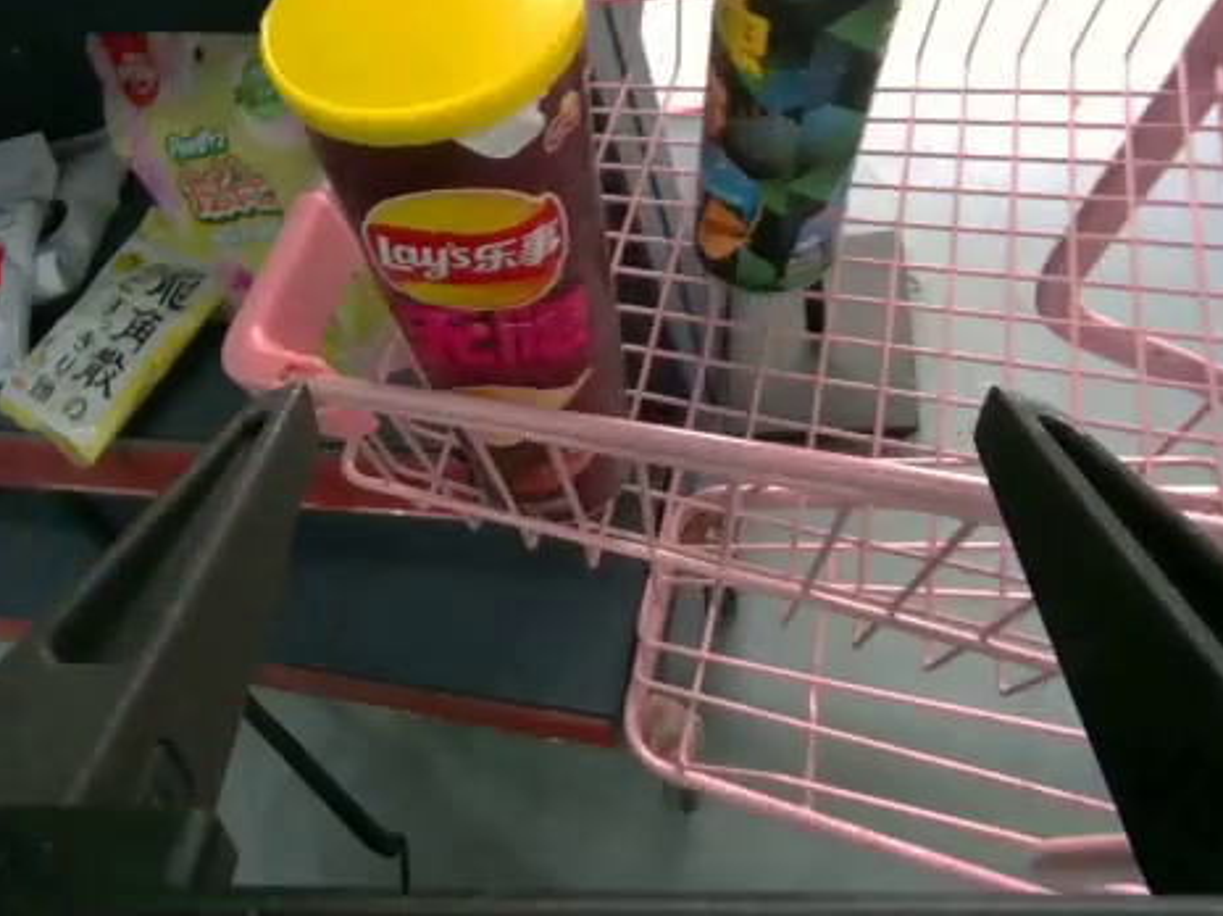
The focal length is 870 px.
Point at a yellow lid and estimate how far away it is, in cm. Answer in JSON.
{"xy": [411, 51], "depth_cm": 17.2}
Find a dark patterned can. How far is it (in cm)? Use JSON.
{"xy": [803, 19], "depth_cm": 27.4}
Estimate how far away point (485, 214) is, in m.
0.195
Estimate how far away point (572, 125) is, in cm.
19.1
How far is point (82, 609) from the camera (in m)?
0.081
